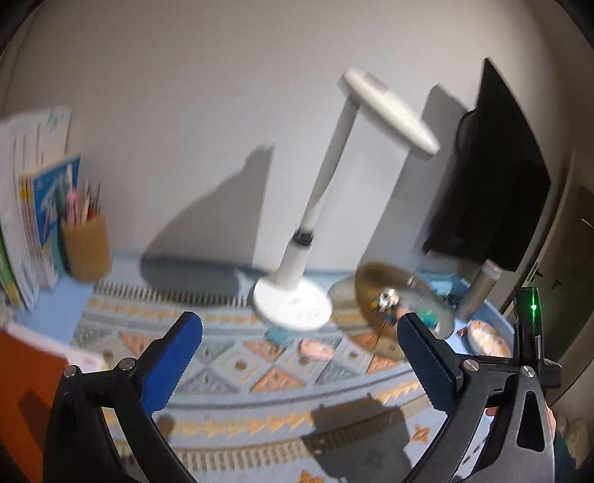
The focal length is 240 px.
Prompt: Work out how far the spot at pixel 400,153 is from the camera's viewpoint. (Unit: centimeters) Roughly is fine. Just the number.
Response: 47

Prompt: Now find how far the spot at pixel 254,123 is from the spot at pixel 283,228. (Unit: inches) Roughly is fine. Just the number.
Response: 9

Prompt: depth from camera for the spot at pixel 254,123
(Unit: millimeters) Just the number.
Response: 369

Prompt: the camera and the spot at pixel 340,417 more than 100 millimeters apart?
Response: yes

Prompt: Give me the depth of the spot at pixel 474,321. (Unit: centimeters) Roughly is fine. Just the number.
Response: 53

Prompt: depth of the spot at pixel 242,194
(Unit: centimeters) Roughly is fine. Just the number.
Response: 43

